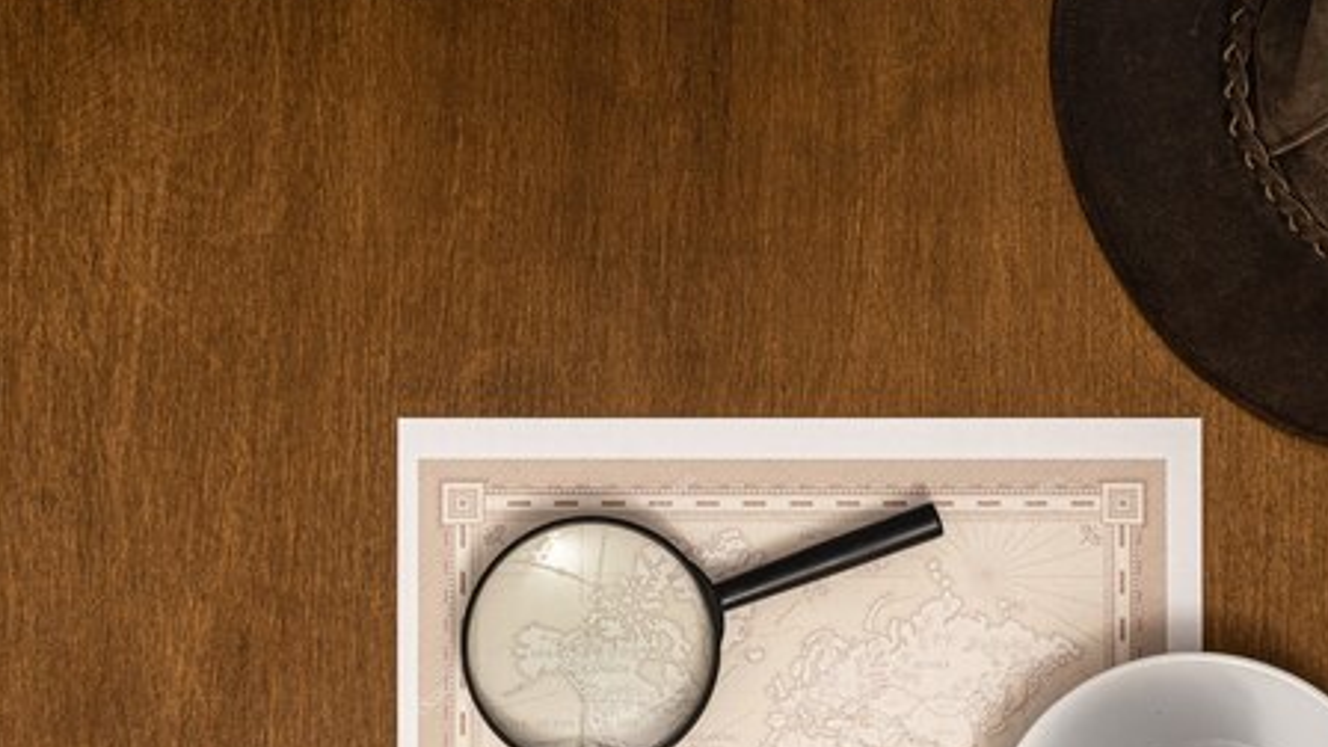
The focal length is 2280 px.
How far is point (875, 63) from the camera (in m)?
0.86
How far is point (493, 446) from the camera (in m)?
0.86
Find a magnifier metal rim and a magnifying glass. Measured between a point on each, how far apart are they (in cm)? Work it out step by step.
Magnifier metal rim: pixel (701, 698), depth ≈ 84.5 cm
Magnifying glass: pixel (623, 635), depth ≈ 84.7 cm
Gap across the image ≈ 3.7 cm
Depth gap = 84.7 − 84.5 = 0.2 cm
Total distance = √(gap across the image² + depth gap²) = √(3.7² + 0.2²) = 3.7 cm
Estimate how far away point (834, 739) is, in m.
0.86
